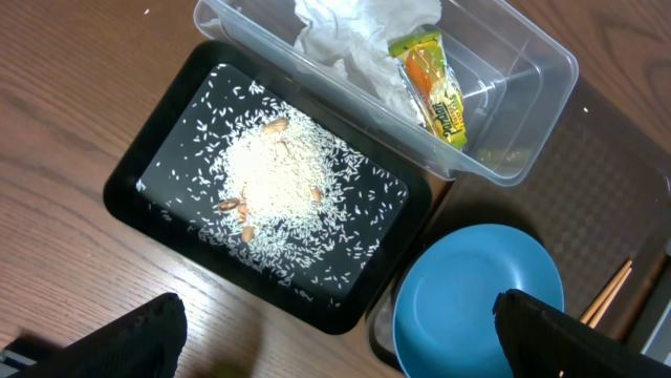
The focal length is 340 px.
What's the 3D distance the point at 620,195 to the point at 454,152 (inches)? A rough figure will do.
12 inches

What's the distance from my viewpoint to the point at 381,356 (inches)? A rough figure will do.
16 inches

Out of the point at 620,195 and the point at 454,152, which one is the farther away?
the point at 620,195

